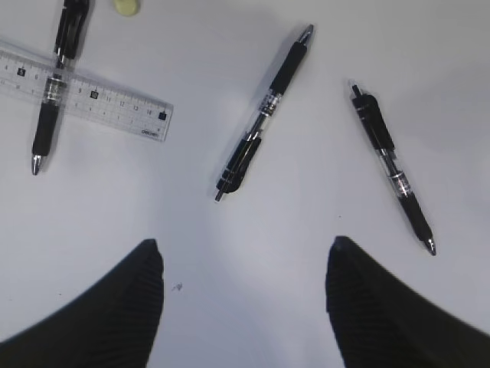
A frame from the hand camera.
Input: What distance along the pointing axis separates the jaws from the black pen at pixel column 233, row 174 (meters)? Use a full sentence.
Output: Ignoring sideways offset, the black pen at pixel column 233, row 174 is ahead of the fingertips along the approach axis by 0.157 meters.
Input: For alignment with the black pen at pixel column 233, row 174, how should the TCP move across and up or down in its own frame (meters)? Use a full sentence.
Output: It's 0.004 meters to the left and 0.048 meters down in the gripper's frame.
